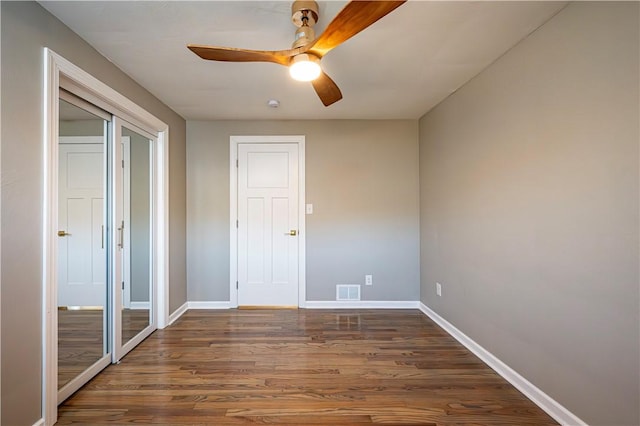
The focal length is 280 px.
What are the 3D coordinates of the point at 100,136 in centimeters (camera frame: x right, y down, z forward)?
(-165, -58, 212)

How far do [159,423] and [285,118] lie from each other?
2987mm

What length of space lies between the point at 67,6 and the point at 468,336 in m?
3.60

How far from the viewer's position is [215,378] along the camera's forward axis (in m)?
2.03

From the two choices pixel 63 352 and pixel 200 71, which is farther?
pixel 200 71

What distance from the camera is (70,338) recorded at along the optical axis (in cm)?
185

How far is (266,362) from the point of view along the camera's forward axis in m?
2.25

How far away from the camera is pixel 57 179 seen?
160cm

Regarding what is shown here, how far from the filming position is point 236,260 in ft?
11.5

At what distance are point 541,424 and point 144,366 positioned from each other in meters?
2.69

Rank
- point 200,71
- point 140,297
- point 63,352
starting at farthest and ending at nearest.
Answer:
point 140,297, point 200,71, point 63,352

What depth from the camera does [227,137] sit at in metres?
3.50

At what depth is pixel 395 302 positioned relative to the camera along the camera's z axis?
11.5 feet

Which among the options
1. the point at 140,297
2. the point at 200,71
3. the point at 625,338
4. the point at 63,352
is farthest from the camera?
the point at 140,297

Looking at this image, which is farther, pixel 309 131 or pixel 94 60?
pixel 309 131

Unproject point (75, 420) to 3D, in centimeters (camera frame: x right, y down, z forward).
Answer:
(-143, 121, 165)

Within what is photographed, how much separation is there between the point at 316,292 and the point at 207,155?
85.4 inches

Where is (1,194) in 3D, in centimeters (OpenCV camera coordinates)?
(-150, -9, 133)

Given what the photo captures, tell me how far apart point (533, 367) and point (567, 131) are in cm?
145

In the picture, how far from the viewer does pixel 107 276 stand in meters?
2.19

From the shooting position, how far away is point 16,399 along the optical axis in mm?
1392

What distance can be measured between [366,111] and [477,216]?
164 centimetres

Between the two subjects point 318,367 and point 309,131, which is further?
point 309,131
